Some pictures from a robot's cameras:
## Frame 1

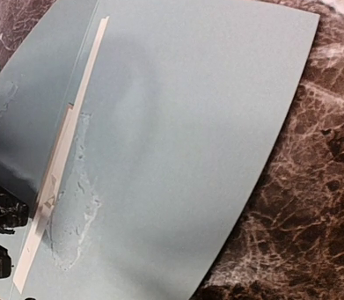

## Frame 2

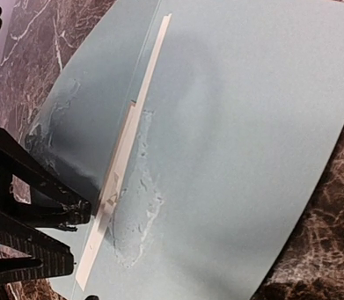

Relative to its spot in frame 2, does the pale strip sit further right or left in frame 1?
left
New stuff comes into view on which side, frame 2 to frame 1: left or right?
right
